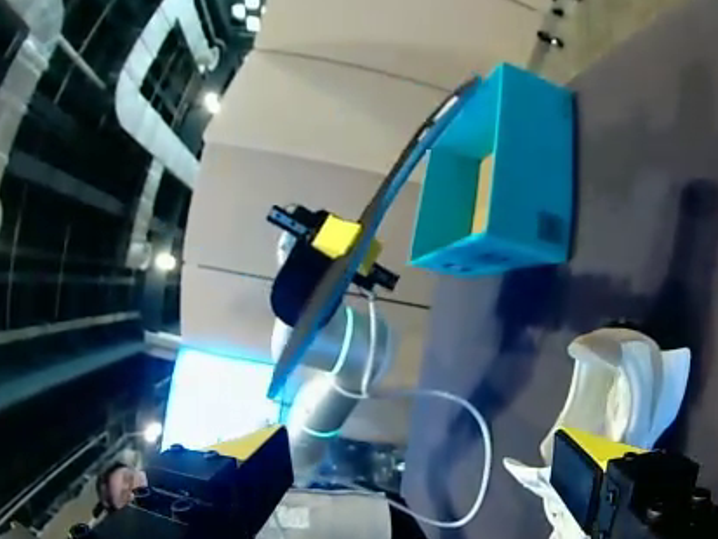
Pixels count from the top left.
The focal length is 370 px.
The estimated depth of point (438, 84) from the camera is 2.15 m.
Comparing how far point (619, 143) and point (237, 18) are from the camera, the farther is point (237, 18).
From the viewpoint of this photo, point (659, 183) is 0.30 m away.
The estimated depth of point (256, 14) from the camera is 4.55 m.
